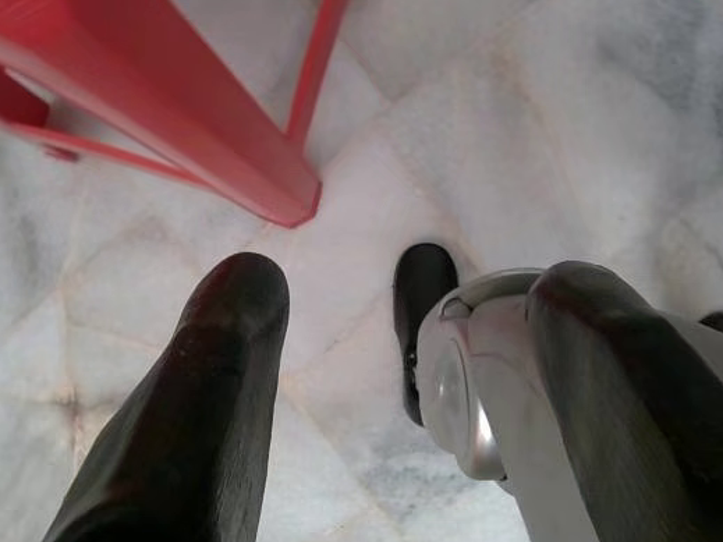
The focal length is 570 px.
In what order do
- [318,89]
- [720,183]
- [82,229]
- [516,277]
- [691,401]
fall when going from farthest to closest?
[82,229] > [720,183] > [318,89] > [516,277] > [691,401]

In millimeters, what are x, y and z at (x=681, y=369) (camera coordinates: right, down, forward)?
(39, 12, 68)

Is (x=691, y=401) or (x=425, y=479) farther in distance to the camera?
(x=425, y=479)

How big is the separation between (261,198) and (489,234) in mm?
256

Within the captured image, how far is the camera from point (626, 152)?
2.003 feet

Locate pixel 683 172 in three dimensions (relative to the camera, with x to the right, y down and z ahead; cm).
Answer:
(34.8, -10.7, 60.6)

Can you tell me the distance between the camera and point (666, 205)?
60.8 centimetres

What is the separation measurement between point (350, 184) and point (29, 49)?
421mm

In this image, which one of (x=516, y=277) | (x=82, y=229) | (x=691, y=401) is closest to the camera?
(x=691, y=401)

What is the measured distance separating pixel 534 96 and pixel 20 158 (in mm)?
598

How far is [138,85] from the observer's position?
0.290 metres

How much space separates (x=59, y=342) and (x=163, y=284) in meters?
0.146

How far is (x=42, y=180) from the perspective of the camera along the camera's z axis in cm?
67.3

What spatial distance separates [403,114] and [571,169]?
7.63 inches

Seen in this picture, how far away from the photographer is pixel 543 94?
61.6 cm

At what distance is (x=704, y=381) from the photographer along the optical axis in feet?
0.218

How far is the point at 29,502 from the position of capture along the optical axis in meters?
0.683

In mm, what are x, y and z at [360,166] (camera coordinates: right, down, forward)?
(-2, -116, 635)

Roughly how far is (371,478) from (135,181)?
0.431 metres

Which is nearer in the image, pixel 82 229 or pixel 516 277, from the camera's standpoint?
pixel 516 277

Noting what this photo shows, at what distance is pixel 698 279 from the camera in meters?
0.607

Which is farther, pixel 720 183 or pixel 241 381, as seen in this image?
pixel 720 183

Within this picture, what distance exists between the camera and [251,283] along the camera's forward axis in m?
0.091
